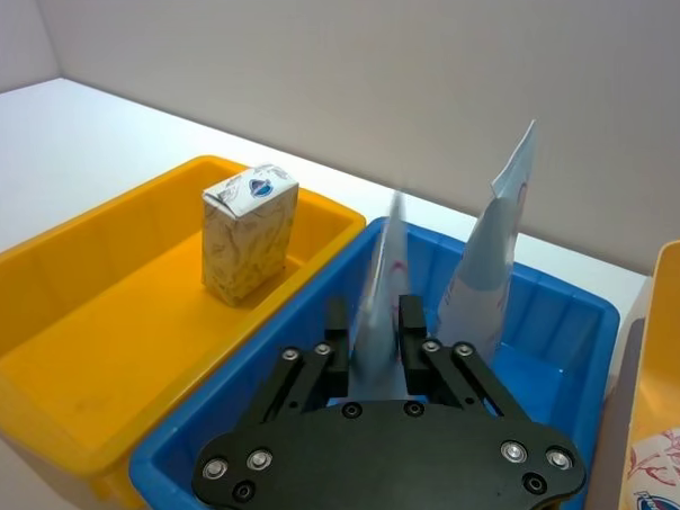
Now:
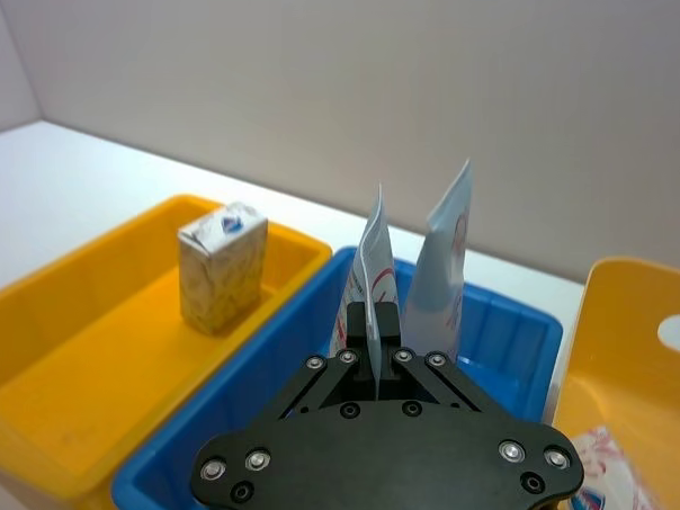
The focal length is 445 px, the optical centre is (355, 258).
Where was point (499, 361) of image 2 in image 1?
[542, 348]
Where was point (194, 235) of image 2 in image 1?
[219, 197]
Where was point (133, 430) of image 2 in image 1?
[152, 404]
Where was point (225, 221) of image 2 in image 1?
[254, 183]
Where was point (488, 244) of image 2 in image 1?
[527, 223]
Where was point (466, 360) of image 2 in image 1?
[508, 347]
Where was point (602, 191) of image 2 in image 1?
[664, 169]
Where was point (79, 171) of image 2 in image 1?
[98, 131]
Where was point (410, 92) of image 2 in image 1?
[455, 53]
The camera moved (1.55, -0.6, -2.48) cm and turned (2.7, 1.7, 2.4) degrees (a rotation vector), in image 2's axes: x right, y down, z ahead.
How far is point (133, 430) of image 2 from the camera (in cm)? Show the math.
In image 1: (152, 404)
Lens distortion: small
Corrected for the turn = (152, 404) rotated by (-2.7, -1.7, -2.4) degrees = (139, 439)
Shift in y = 439 − 430 = 9 px, too small to triangulate
Depth by eye ≈ 21.6 cm
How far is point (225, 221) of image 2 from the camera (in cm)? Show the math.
In image 1: (254, 183)
Lens distortion: small
Corrected for the turn = (254, 183) rotated by (-2.7, -1.7, -2.4) degrees = (238, 209)
Shift in x = 238 − 225 = 13 px
Pixels from centre = 238 − 355 = -117 px
Depth = (focal length × move right − pixels from centre × move ahead) ÷ shift = (445 × 1.55 − (-117) × (-2.48)) ÷ 13 = (689.75 − 290.16) ÷ 13 = 399.59 ÷ 13 = 30.7 cm
